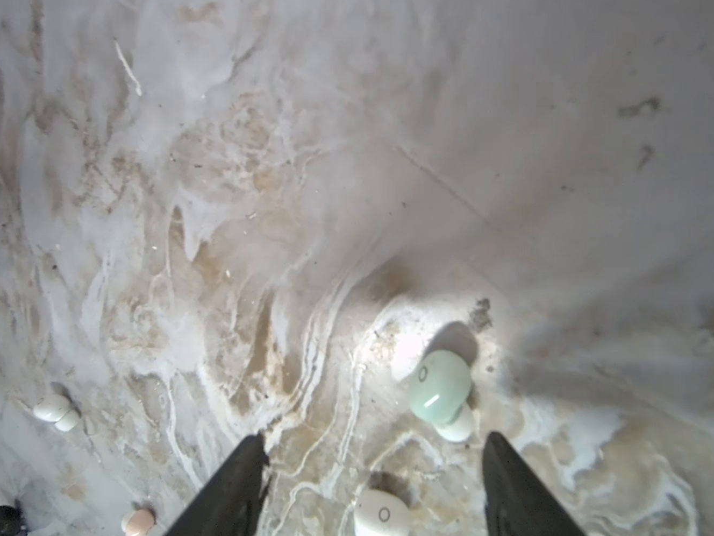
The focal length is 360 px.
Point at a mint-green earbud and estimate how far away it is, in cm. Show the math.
Pixel: (440, 381)
Opposite edges: (421, 419), (456, 355)
Apparent span = sqrt((456 - 421)**2 + (419 - 355)**2) = 73 px
Real span ~ 2.1 cm
Depth = focal length * real span / apparent span = 360 * 2.1 / 73 = 10.4 cm
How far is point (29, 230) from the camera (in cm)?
19.3
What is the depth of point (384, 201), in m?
0.106
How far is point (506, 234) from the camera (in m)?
0.094
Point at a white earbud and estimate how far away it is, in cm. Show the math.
Pixel: (379, 513)
Opposite edges: (354, 518), (409, 518)
Apparent span = 409 - 354 = 55 px
Real span ~ 2.0 cm
Depth = focal length * real span / apparent span = 360 * 2.0 / 55 = 13.1 cm
